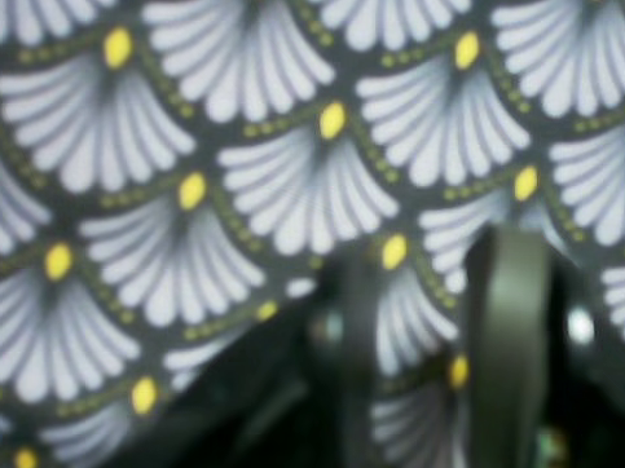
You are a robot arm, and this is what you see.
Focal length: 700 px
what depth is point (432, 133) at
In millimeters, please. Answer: 138 mm.
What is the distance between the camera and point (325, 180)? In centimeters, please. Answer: 14 cm.
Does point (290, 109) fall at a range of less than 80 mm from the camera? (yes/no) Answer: No.
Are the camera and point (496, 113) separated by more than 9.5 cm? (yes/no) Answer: Yes.
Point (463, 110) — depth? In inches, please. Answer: 5 in.
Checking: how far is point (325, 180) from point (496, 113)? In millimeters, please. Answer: 36 mm.
